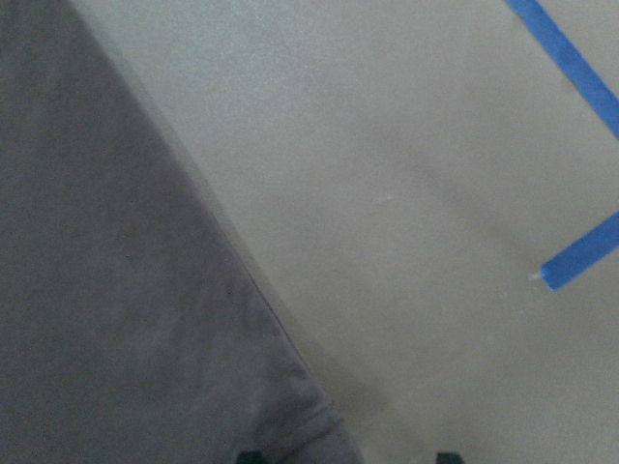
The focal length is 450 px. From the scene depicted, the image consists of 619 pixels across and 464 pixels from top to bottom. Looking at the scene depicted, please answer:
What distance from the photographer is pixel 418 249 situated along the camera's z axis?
0.166 m

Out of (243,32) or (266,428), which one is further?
(243,32)

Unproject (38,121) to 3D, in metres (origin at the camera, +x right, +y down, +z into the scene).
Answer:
(-0.108, -0.043, 0.177)

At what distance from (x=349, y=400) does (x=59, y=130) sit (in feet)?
0.498

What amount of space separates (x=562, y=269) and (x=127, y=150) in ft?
0.558

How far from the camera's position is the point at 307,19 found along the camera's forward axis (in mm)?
182

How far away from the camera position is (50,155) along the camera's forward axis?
0.175 m

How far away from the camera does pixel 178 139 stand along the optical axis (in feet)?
0.575

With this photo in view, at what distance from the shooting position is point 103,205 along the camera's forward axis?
171mm

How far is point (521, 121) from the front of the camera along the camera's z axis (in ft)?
0.565

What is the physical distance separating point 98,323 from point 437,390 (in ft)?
0.411

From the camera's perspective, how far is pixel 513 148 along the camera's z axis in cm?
17.1

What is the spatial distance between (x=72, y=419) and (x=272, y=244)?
0.311 ft

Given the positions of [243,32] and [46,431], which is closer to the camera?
[46,431]

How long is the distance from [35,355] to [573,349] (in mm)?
195

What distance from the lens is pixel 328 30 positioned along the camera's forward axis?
0.181 meters

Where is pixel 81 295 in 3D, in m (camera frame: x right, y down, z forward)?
(-0.085, 0.024, 0.166)

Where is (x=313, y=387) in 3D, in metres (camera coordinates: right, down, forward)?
(0.001, 0.055, 0.158)

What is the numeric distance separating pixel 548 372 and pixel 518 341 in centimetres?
1.5

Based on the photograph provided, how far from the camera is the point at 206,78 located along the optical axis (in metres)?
0.179
